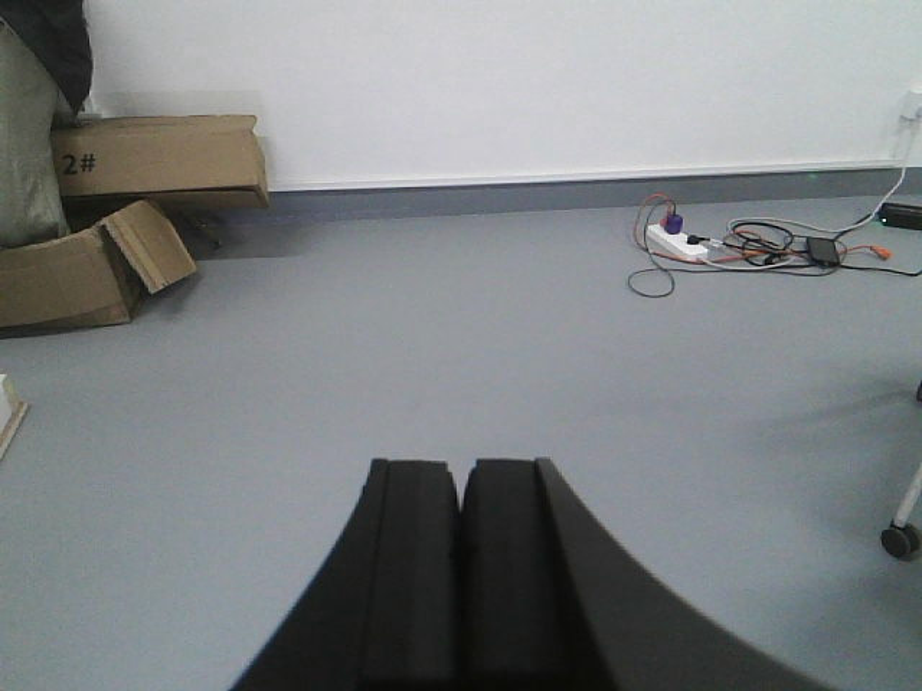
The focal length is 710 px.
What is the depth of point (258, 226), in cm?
229.3
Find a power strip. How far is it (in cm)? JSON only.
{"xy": [677, 245], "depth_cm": 218.0}
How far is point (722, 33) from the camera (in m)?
2.17
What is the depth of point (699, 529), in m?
1.30
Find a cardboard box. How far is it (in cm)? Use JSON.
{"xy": [81, 279], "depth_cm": 170.6}
